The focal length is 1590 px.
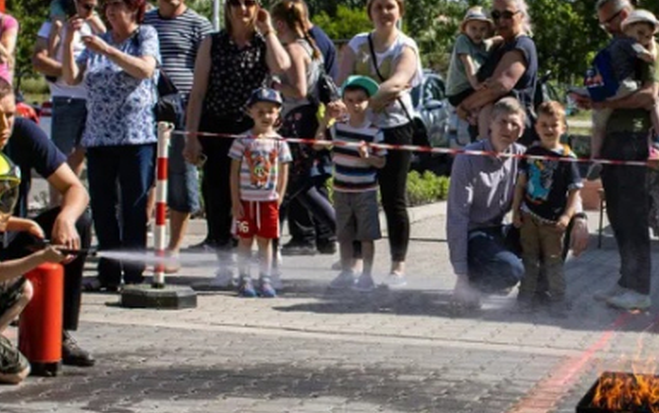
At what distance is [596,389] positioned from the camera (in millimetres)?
6277

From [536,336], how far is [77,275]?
336 centimetres

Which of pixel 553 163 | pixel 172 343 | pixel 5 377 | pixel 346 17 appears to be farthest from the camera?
pixel 346 17

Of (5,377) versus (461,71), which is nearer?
(5,377)

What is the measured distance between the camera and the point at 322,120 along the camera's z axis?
1584 centimetres

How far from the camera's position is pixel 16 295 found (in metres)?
8.81

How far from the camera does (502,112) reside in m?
12.3

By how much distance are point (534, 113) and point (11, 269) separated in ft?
20.7

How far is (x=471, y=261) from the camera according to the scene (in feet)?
41.3

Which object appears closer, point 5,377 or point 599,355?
point 5,377

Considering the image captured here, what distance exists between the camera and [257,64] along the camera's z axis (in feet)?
42.7

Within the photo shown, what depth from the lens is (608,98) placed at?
41.6ft

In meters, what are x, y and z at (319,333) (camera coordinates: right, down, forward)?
(-0.07, 0.87, 10.94)

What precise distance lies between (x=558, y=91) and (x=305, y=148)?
24.5 metres

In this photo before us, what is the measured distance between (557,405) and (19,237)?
3.14 metres

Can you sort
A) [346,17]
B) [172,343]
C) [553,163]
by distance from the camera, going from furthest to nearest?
[346,17] → [553,163] → [172,343]

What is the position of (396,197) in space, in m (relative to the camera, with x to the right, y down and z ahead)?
(0.56, -0.07, 13.21)

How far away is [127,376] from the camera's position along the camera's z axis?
912cm

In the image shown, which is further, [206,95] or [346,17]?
[346,17]

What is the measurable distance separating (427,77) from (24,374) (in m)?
21.2

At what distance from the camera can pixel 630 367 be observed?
919cm

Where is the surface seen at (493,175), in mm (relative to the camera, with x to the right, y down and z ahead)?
(1300, -245, 12542)

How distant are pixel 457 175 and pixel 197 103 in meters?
2.18
